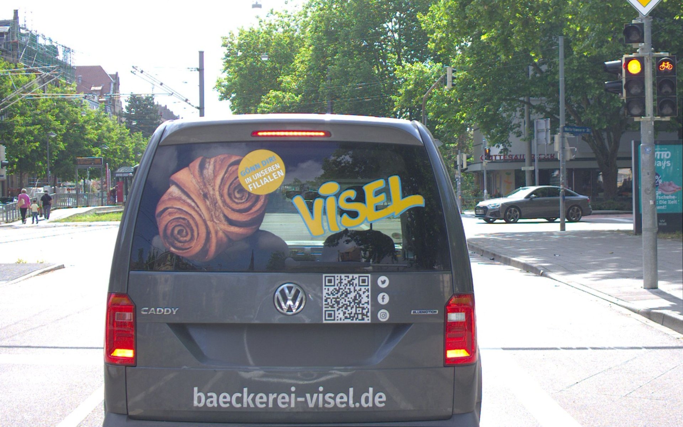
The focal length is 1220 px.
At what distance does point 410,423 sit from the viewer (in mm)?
4979

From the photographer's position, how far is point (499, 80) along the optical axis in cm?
7062

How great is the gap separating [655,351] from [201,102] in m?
46.8

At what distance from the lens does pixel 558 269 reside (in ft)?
67.7

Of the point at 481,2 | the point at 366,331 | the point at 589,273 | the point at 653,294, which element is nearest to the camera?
the point at 366,331

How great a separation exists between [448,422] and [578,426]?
3.01m

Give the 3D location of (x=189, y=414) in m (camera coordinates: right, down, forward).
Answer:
(-0.62, 0.84, 5.01)

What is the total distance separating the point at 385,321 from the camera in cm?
502

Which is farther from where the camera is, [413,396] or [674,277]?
[674,277]

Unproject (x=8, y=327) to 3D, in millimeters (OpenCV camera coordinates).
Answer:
(-3413, 1211, 12584)

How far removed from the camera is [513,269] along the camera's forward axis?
2246cm

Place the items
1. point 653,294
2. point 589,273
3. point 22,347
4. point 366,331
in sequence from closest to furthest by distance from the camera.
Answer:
point 366,331 → point 22,347 → point 653,294 → point 589,273

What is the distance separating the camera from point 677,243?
2643 centimetres

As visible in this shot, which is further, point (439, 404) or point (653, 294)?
point (653, 294)

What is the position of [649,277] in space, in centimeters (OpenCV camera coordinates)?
(477, 104, 1875)

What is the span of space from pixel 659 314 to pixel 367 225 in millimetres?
9358

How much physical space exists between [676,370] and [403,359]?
5885 mm

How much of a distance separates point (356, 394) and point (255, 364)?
1.44ft

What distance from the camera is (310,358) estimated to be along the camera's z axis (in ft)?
16.7

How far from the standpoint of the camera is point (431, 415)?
501 centimetres

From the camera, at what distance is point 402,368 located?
5033 mm

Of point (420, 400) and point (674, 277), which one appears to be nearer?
point (420, 400)

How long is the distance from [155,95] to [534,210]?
20.8 meters
